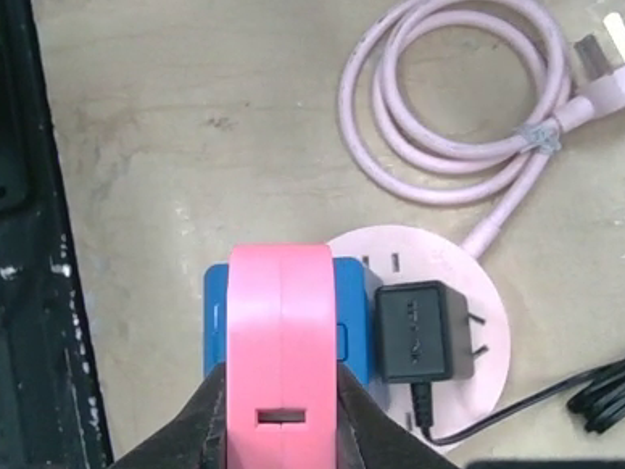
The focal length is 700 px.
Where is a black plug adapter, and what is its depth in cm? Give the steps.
Pixel: (422, 332)
Edges: (418, 283), (431, 426)
Size in the image = √((431 − 418)² + (426 − 283)²) = 144 px
Physical size ≈ 5.0 cm
Depth = focal length × physical size ÷ size in the image = 700 × 5.0 ÷ 144 = 24.3 cm
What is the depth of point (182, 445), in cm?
8.8
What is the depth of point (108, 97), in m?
0.378
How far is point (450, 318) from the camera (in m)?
0.246
